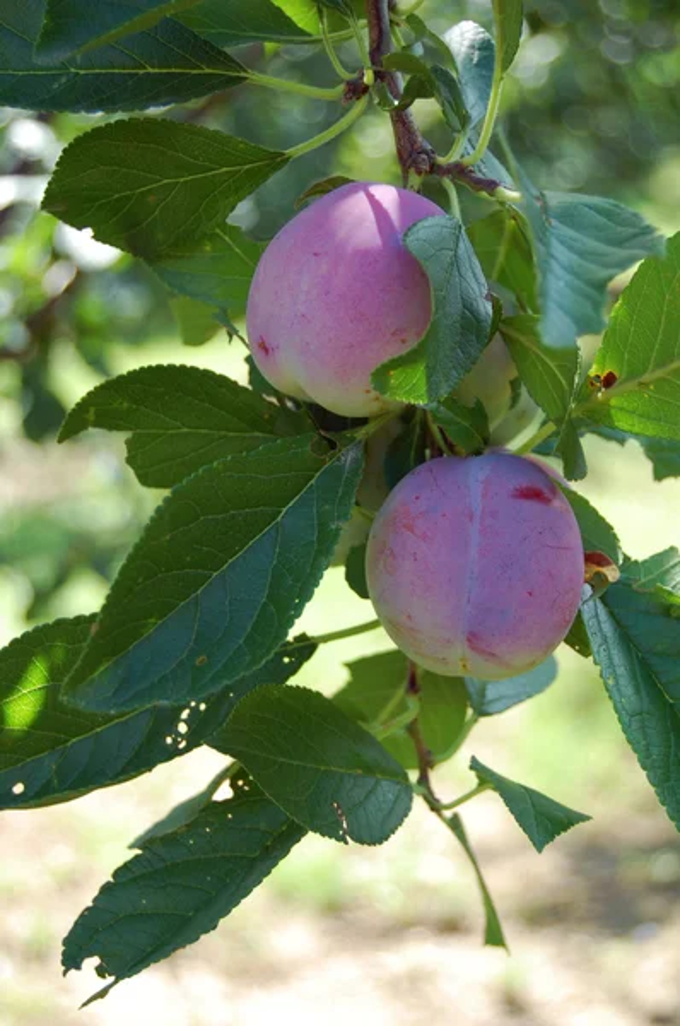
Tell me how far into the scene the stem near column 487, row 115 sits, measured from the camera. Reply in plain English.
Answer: Along the camera's viewing axis, the stem near column 487, row 115 is 432mm out.
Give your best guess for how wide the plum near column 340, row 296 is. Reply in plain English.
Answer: The plum near column 340, row 296 measures 50mm across.
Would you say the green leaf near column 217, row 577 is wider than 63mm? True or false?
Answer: False.
